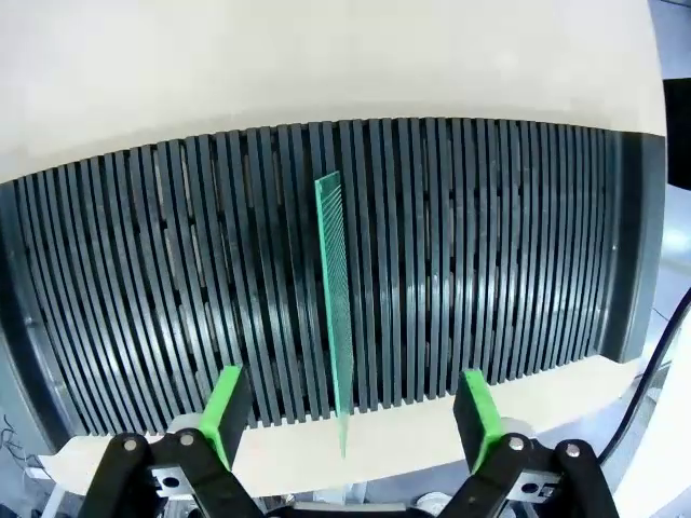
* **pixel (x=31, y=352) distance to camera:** 182 millimeters
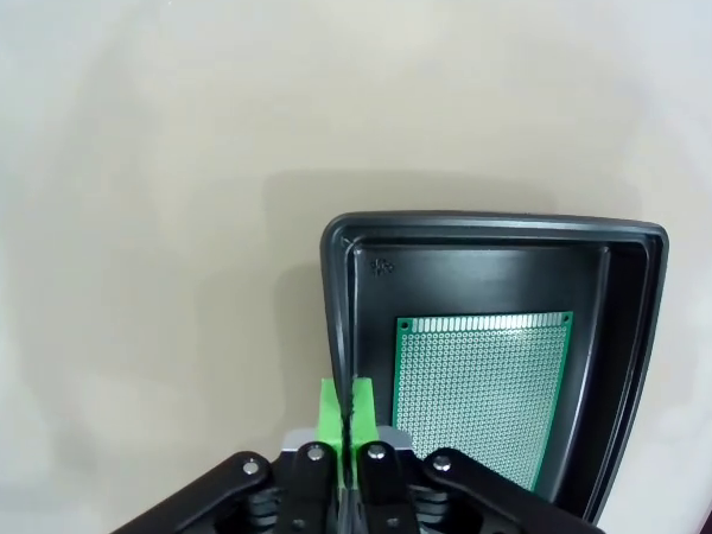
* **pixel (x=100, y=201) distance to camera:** 145 millimeters
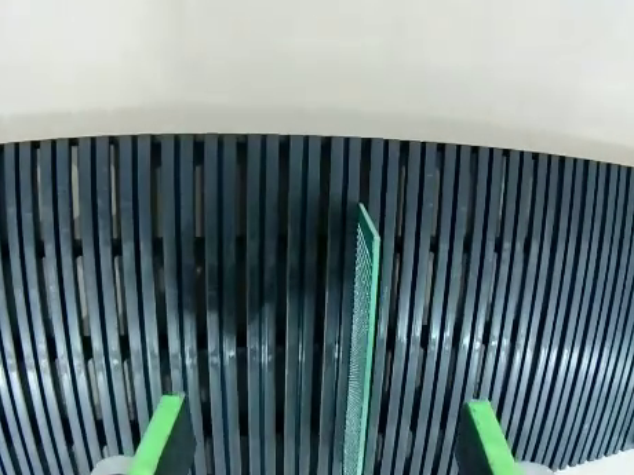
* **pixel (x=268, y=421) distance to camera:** 202 millimeters
